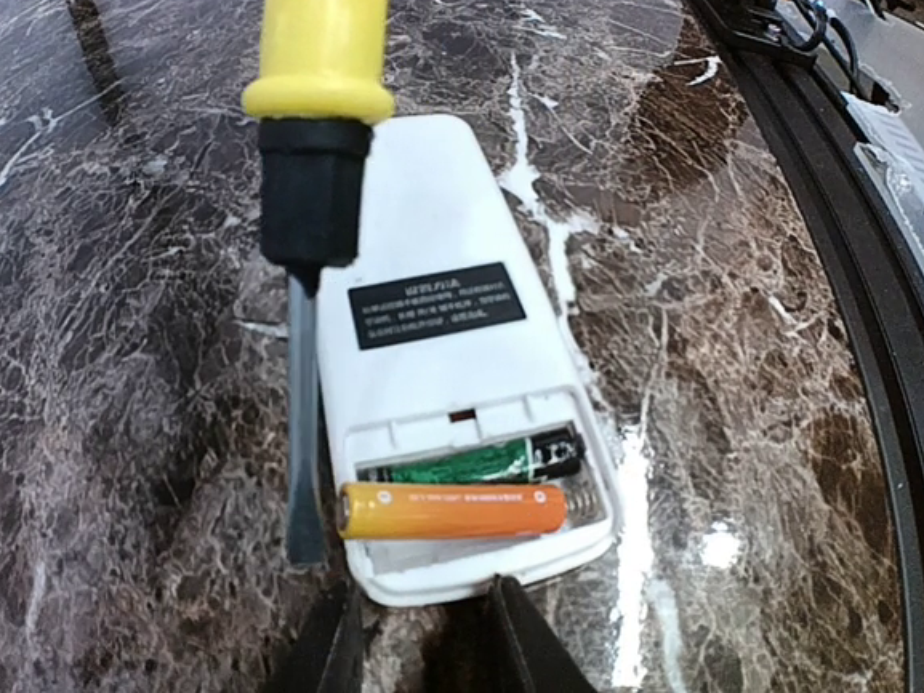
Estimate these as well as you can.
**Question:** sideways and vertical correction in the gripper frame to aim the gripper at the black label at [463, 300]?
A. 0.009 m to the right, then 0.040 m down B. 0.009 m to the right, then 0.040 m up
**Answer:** B

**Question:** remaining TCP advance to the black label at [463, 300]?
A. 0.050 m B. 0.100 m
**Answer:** A

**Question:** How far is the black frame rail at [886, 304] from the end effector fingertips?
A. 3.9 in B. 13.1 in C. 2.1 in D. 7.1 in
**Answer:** D

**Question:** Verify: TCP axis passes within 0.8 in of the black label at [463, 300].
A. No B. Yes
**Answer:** A

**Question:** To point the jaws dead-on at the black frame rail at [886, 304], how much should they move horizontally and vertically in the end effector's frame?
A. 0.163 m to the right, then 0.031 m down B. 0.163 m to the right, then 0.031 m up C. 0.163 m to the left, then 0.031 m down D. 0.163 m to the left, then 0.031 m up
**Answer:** B

